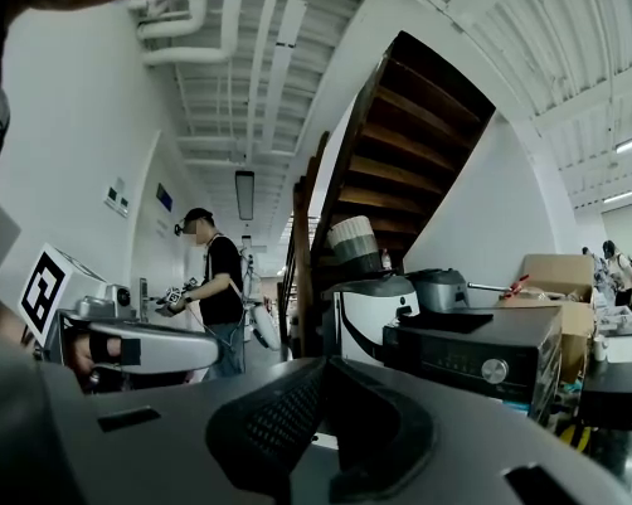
**Question:** How far apart are pixel <487, 171> and pixel <411, 183> in real space, point to point?
**Answer:** 2.5 ft

**Question:** Give me the depth of pixel <322, 244>.
**Answer:** 6.3 ft

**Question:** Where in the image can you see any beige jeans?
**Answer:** No beige jeans in view

**Question:** Does this frame include the machine?
**Answer:** Yes

